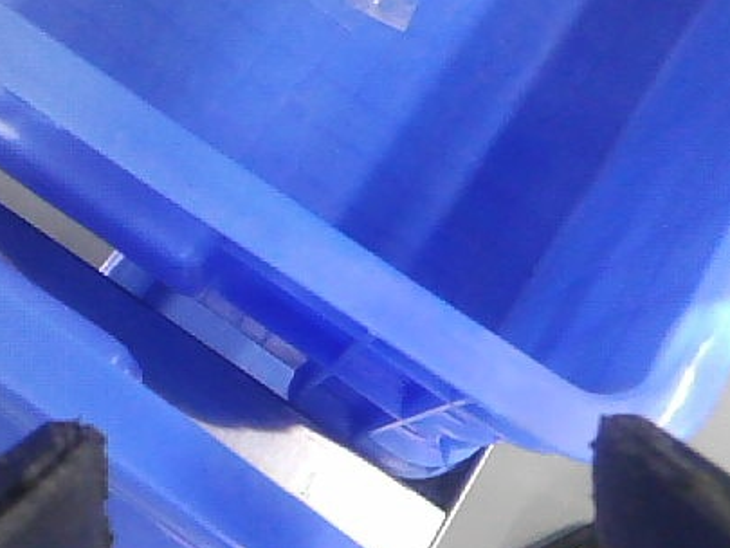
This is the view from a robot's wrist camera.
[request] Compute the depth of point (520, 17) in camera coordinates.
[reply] 416 mm
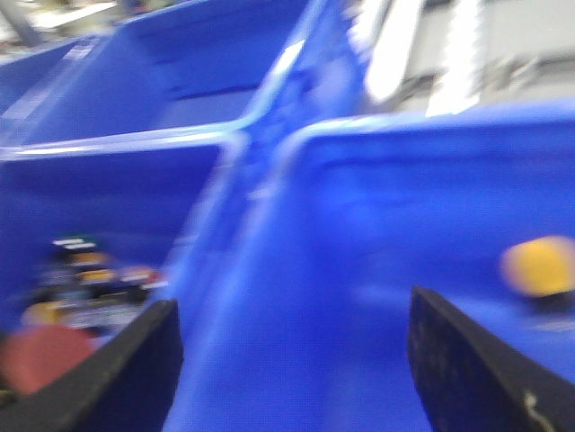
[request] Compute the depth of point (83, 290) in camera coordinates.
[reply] 543 mm
